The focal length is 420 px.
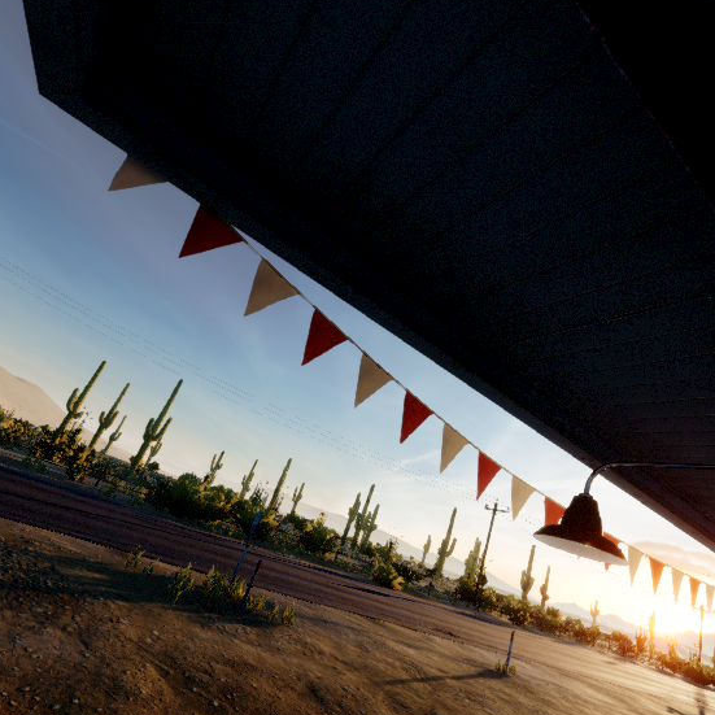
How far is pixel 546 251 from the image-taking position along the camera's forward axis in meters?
2.68

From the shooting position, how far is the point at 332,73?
218cm

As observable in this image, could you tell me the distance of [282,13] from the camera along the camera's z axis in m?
2.02

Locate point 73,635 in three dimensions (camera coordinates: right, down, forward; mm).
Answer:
(-3336, 3276, 4765)

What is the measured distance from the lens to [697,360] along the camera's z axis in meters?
3.07

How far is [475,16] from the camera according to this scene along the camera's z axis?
176 centimetres

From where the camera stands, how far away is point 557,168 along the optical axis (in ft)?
7.17

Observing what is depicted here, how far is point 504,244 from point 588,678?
20.5 metres

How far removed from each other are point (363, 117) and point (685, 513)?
6588 millimetres

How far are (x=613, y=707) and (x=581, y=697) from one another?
141 centimetres

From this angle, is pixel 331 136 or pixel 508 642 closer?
pixel 331 136

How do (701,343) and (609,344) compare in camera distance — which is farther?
(609,344)

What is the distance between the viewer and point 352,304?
3.53m

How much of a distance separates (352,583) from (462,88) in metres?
20.0

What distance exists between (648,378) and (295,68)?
137 inches

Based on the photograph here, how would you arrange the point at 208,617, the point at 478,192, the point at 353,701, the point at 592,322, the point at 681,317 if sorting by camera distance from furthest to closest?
the point at 208,617
the point at 353,701
the point at 592,322
the point at 681,317
the point at 478,192

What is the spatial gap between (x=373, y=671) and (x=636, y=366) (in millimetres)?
7327

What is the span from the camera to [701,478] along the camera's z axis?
4.82 meters

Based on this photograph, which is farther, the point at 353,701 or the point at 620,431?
the point at 353,701

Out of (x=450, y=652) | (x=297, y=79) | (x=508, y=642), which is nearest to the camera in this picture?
(x=297, y=79)

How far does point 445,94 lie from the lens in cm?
207

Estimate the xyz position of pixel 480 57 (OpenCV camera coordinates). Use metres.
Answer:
(0.54, -1.31, 1.88)

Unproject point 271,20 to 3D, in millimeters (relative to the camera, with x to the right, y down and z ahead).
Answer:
(-407, -1601, 2067)
